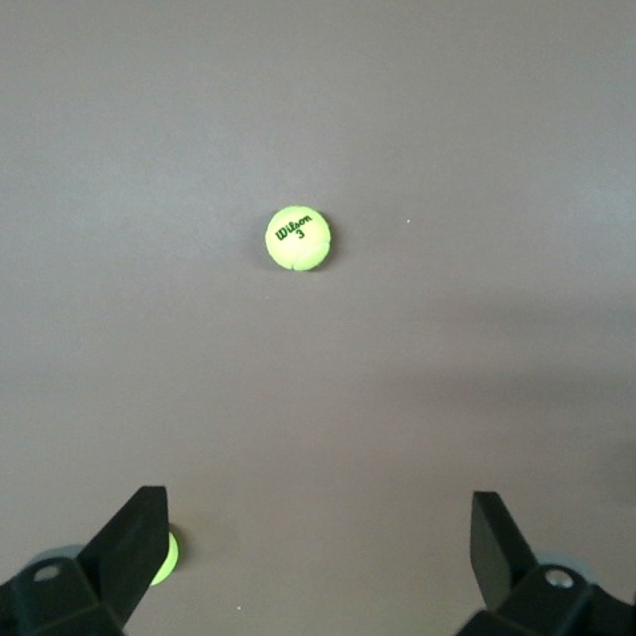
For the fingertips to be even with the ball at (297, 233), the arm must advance 0.373 m.
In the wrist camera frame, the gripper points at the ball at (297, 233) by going up.
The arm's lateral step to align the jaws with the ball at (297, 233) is 0.047 m left.
